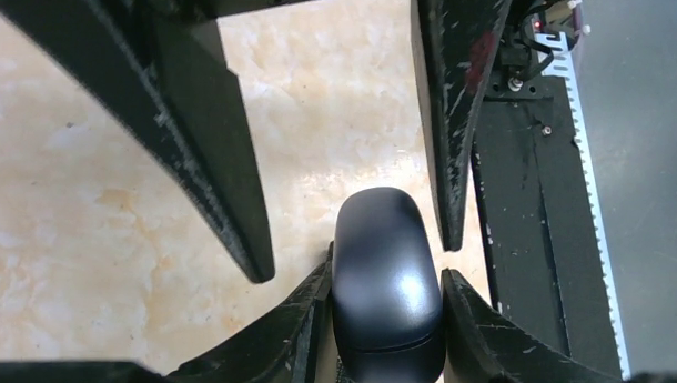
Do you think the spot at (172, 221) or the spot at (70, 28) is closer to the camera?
The spot at (70, 28).
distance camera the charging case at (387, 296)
Approx. 10.6cm.
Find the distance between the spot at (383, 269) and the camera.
Approx. 11.1cm.
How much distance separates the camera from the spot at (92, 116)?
Approx. 34.6cm.
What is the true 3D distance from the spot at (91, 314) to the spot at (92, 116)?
Approx. 13.3cm.
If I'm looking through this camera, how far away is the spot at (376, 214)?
Approx. 12.8cm.
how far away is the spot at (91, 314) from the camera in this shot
Approx. 31.5cm.
